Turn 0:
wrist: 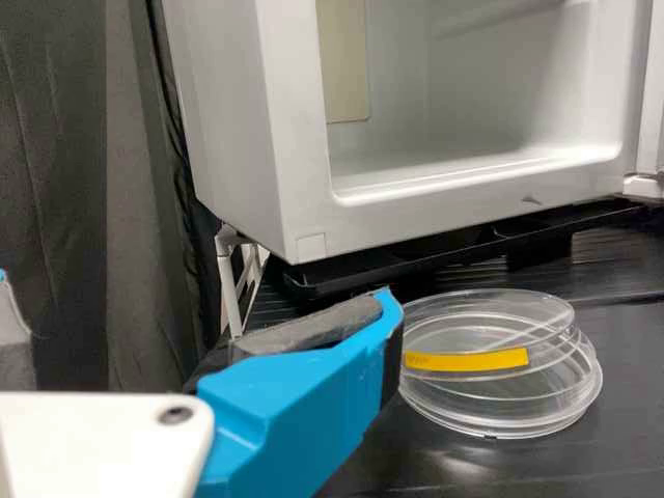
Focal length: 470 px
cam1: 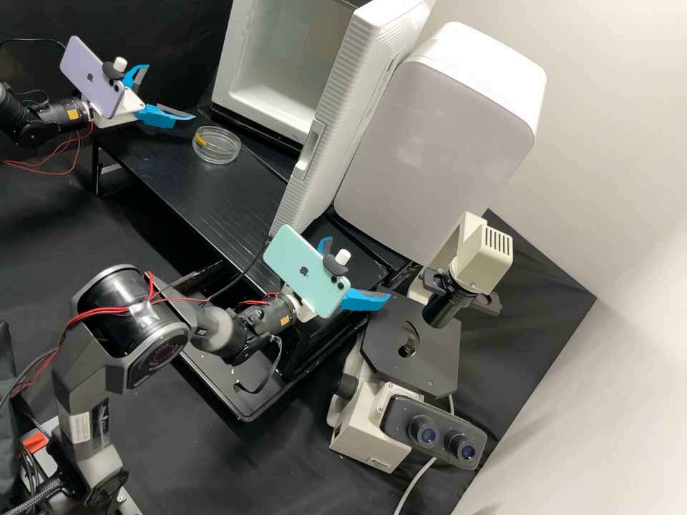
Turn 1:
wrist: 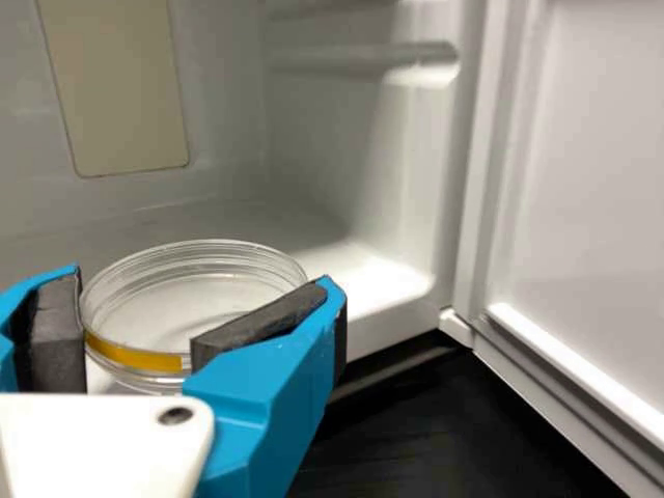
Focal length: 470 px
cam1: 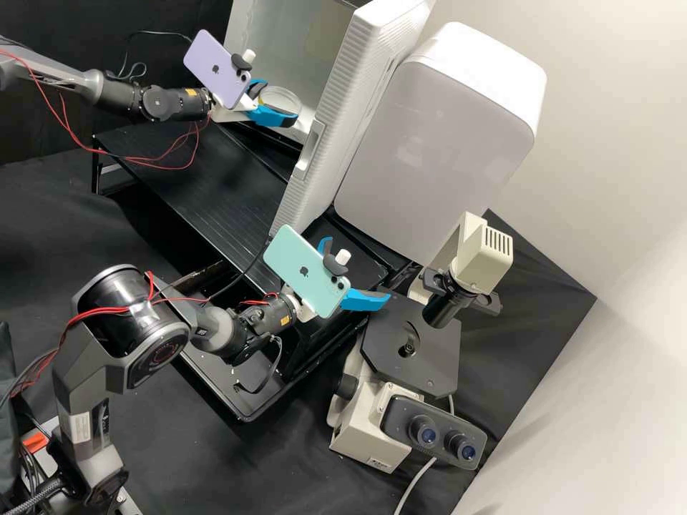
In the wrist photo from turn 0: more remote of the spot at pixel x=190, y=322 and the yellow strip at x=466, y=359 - The spot at pixel x=190, y=322.
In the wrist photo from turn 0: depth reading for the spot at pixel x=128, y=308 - 77.9 cm.
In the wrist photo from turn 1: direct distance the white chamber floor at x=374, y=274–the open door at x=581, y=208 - 16.4 cm.
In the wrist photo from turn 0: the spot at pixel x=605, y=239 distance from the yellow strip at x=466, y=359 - 30.1 cm.
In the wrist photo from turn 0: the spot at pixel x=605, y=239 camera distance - 41.2 cm.
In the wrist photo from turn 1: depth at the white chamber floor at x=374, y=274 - 34.1 cm.
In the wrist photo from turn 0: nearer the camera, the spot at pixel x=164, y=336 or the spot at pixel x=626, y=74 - The spot at pixel x=626, y=74.
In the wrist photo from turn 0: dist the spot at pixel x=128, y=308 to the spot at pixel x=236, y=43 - 61.5 cm.
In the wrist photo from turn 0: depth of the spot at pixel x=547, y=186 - 37.3 cm.
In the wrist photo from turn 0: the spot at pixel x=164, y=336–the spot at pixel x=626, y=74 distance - 83.8 cm.
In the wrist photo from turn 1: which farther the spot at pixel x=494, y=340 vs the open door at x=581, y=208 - The spot at pixel x=494, y=340.
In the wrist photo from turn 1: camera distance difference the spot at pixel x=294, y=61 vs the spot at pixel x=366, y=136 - 7.8 cm.
